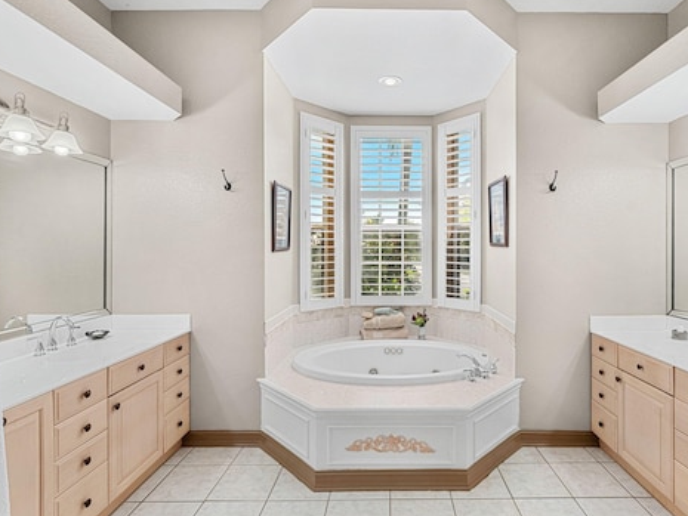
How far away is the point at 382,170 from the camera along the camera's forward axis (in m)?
3.86

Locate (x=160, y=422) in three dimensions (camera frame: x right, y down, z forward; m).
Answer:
(-1.09, 0.99, 2.75)

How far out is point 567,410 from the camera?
2.81 meters

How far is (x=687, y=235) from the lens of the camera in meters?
2.51

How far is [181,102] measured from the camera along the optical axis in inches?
118

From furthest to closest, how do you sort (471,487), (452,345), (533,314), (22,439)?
1. (452,345)
2. (533,314)
3. (471,487)
4. (22,439)

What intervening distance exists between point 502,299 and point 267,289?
1.72 metres

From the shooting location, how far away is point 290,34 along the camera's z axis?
8.42ft

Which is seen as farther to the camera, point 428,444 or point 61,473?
point 428,444

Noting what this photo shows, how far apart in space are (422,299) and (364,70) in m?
2.01

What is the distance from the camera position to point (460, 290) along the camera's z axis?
3595mm

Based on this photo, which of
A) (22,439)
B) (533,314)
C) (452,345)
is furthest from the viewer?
(452,345)

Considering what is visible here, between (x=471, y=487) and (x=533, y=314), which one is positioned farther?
(x=533, y=314)

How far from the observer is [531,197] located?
279 cm

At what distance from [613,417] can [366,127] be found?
2.97 metres

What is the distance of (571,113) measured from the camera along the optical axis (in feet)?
9.02

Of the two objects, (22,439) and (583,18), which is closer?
(22,439)

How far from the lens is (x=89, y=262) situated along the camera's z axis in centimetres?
292

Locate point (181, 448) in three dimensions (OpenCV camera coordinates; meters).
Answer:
(-1.08, 1.29, 3.07)

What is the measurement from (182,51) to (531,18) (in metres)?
2.42

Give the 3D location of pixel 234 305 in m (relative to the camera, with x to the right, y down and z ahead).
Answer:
(-0.73, 0.32, 3.04)

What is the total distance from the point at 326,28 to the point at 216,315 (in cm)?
198

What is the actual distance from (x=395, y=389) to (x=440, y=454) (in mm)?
439
